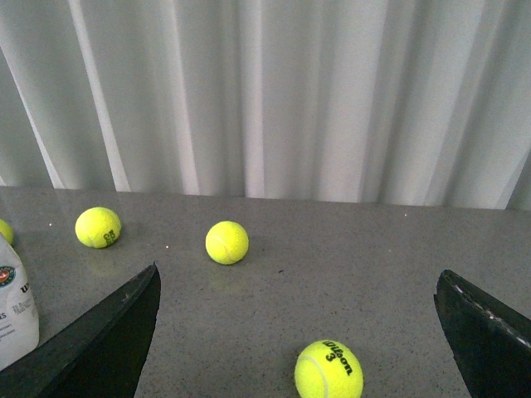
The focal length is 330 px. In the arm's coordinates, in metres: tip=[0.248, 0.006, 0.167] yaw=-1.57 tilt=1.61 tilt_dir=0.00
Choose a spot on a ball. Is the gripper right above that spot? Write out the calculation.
Ball: pixel (328, 372)
Going straight down, the gripper lands: below the picture
Offset right in the picture ≈ 0.043 m
Offset up in the picture ≈ 0.115 m
Picture right, in the arm's axes = (cos(yaw), sin(yaw)) = (cos(-1.57), sin(-1.57)) = (0.001, -1.000)
Picture up, in the arm's axes = (-sin(yaw), cos(yaw)) = (1.000, 0.001)
Move = offset right * picture right + offset up * picture up = 0.043 * (0.001, -1.000) + 0.115 * (1.000, 0.001) = (0.115, -0.043) m
New position = tip + move = (0.248, 0.006) + (0.115, -0.043) = (0.363, -0.037) m
Distance to move = sqrt(0.115^2 + (-0.043)^2) = 0.123 m
Lined up (within 0.02 m)? 0.123 >= 0.02, so no
